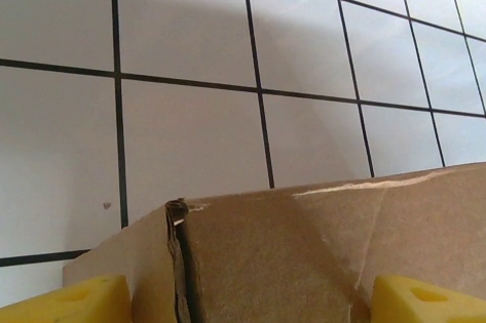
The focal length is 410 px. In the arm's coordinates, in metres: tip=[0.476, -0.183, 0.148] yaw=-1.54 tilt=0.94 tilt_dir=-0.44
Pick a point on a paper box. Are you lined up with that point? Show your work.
Paper box: at (276, 277)
Where the gripper would land if it went straight down: (248, 294)
Gap right in the picture ≈ -0.003 m
Gap up in the picture ≈ 0.004 m
Picture right, in the arm's axes = (cos(yaw), sin(yaw)) = (cos(-1.54), sin(-1.54)) = (0.031, -1.000)
Picture up, in the arm's axes = (-sin(yaw), cos(yaw)) = (1.000, 0.031)
Move = gap right × picture right + gap up × picture up = -0.003 × (0.031, -1.000) + 0.004 × (1.000, 0.031) = (0.004, 0.003) m
New position = tip + move = (0.476, -0.183) + (0.004, 0.003) = (0.480, -0.180) m
Length of the move = √(0.004² + 0.003²) = 0.005 m
Lined up (within 0.02 m)? 0.005 < 0.02, so yes
